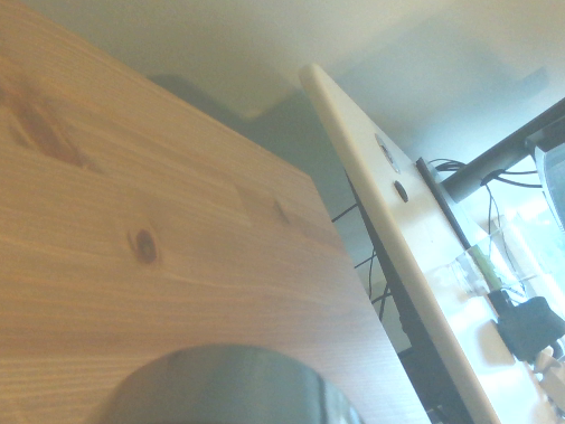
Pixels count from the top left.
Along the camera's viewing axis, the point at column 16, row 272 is 20.6 cm out.
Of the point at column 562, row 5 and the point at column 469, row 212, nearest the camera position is the point at column 562, row 5.
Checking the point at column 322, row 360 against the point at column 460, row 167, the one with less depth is the point at column 322, row 360.
